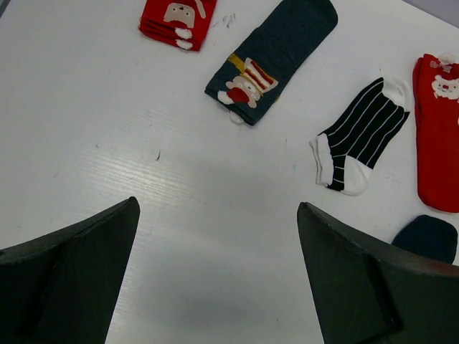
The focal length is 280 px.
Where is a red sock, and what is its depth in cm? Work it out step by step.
Location: (435, 77)
Opposite edges: (436, 58), (436, 208)
Size in pixels = 208 - 58 = 150 px
Physical size ≈ 23.5 cm
Distance = focal length · physical size / size in pixels = 280 · 23.5 / 150 = 43.9 cm
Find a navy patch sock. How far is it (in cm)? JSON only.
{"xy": [429, 236], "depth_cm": 38.4}
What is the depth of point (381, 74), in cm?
43.0
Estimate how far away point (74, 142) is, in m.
0.317
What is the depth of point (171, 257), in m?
0.320
